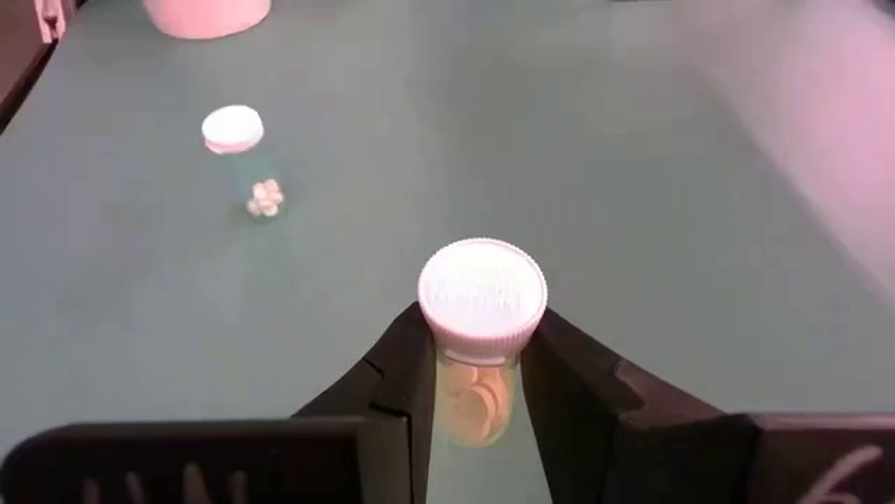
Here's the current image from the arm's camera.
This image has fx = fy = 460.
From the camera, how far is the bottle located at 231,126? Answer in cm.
22cm
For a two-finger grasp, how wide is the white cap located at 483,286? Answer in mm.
26mm
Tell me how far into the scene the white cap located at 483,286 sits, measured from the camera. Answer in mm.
96mm
